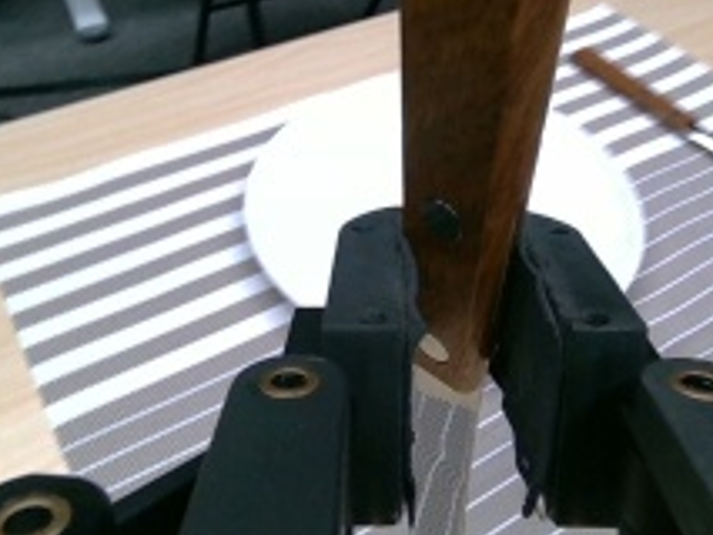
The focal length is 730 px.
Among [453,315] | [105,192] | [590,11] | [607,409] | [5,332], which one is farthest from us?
[590,11]

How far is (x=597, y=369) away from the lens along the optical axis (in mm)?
75

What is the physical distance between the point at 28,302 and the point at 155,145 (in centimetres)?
12.2

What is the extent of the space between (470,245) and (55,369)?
280 mm

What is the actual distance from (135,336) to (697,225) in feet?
0.952

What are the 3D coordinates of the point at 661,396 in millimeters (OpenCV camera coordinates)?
(29, 12, 67)

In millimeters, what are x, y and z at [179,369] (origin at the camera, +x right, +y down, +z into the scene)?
(-76, 44, 322)

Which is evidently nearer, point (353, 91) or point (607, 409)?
point (607, 409)

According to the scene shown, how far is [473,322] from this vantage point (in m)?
0.096

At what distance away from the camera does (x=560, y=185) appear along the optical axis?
0.391 metres

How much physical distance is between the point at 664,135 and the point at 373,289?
1.326ft

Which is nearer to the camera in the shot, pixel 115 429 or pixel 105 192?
pixel 115 429

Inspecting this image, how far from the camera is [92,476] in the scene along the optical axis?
289 millimetres

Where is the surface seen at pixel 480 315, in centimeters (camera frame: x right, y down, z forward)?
(1.6, 0.6, 9.6)

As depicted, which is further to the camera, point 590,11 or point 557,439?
point 590,11

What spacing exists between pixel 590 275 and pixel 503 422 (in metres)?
0.229

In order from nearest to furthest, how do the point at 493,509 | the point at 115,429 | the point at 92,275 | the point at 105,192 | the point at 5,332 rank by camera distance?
the point at 493,509 → the point at 115,429 → the point at 5,332 → the point at 92,275 → the point at 105,192

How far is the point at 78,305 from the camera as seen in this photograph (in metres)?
0.345

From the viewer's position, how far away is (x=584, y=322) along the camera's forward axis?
0.076 metres

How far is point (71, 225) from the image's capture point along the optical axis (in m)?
0.379

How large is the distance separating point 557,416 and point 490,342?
25 mm

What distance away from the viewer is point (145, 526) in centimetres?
6.7

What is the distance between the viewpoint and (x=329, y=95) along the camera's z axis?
459mm
